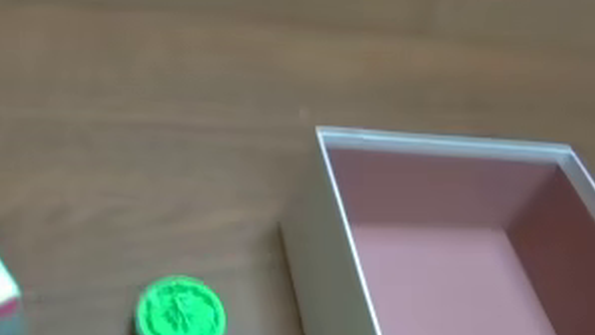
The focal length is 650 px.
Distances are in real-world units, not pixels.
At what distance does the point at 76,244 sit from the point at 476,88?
0.439 meters

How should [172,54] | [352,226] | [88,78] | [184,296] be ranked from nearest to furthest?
[184,296] → [352,226] → [88,78] → [172,54]

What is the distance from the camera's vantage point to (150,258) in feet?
1.367

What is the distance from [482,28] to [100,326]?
0.537 meters

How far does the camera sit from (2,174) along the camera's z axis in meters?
0.431

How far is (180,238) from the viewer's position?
17.17 inches

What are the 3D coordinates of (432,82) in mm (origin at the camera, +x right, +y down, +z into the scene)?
(131, -83, 662)

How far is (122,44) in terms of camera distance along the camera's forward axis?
1.872ft

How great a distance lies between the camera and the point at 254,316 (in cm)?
40.8

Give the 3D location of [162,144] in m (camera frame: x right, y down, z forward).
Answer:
(-0.105, -0.018, 0.495)

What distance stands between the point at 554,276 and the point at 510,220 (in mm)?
62

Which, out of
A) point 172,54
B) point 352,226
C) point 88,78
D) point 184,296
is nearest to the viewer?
point 184,296

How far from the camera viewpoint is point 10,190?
0.423 meters

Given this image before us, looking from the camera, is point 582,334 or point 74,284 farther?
point 582,334

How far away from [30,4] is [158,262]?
0.305 m

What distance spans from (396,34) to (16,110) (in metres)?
0.404

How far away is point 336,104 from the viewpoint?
0.592 metres

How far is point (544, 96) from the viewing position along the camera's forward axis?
701 mm

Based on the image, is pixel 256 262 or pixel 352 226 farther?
pixel 352 226

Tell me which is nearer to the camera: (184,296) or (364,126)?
(184,296)

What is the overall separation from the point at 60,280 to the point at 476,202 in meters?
0.301

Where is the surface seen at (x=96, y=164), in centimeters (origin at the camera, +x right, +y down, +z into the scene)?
(-14.7, -0.2, 46.2)

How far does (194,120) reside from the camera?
52.7cm
